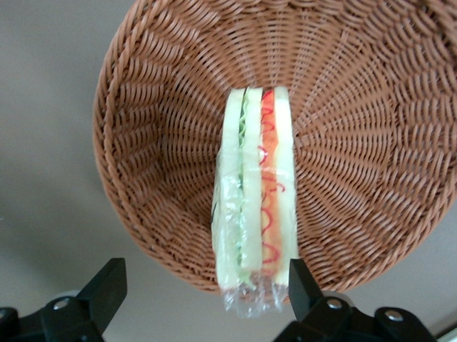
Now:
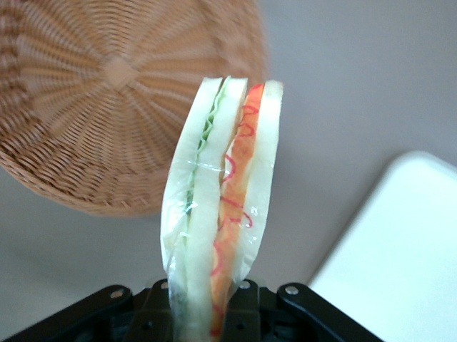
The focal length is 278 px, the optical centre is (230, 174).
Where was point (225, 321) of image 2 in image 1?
on the gripper
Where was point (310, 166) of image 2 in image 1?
[418, 284]
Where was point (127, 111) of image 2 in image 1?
hidden
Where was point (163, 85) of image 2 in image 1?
[318, 170]
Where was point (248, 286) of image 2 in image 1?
on the gripper
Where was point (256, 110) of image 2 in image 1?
moved
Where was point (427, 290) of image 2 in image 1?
out of view
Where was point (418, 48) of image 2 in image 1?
out of view
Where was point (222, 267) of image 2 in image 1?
moved
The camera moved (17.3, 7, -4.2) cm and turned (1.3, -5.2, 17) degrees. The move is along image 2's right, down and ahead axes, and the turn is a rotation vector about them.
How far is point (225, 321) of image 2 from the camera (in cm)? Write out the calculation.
Same point in image 1: it moves with the camera, so can't triangulate
Depth ~ 8.8 cm
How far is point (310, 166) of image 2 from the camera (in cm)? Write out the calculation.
Same point in image 1: (418, 284)
Lens distortion: small
Without the rotation = (418, 284) rotated by (-1.3, 5.2, -17) degrees = (486, 231)
Parallax in x = 486 - 310 = 176 px
Pixels from centre = 486 - 230 = 256 px
Depth = (focal length * move right - pixels from centre * move ahead) / parallax = (278 * 17.3 - 256 * (-4.2)) / 176 = (4809.4 - (-1075.2)) / 176 = 5884.6 / 176 = 33.4 cm
